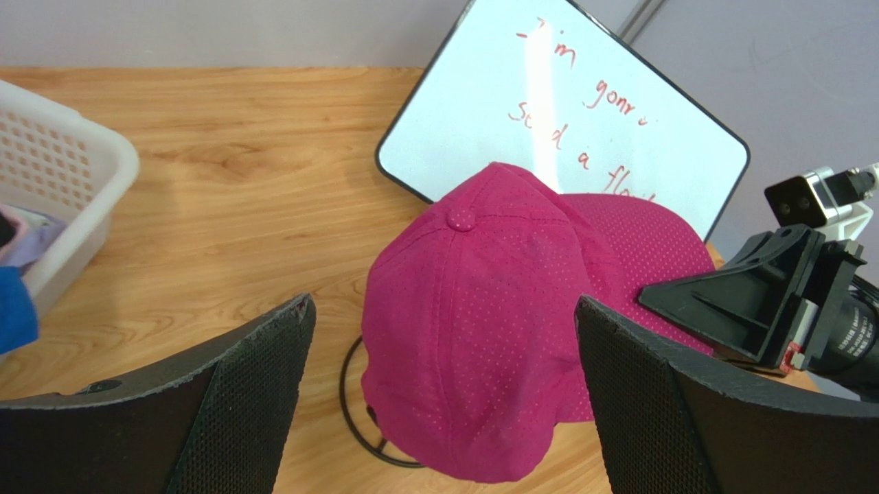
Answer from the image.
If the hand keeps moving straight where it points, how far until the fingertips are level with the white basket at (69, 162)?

201 millimeters.

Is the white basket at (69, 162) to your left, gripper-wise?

Yes.

